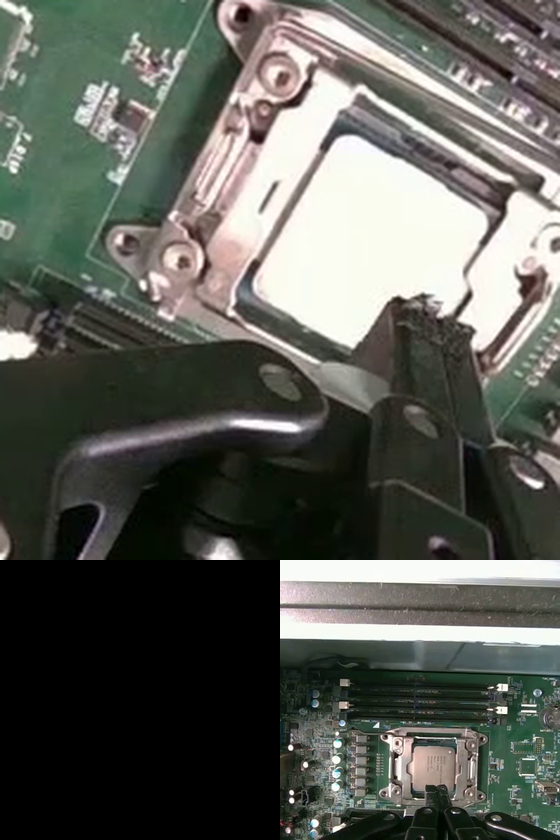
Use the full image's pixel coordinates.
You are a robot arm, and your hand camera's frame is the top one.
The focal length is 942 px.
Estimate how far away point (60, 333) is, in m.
0.21
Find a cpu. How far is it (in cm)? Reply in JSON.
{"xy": [361, 233], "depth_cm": 20.4}
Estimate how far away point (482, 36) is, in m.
0.19
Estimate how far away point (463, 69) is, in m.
0.19
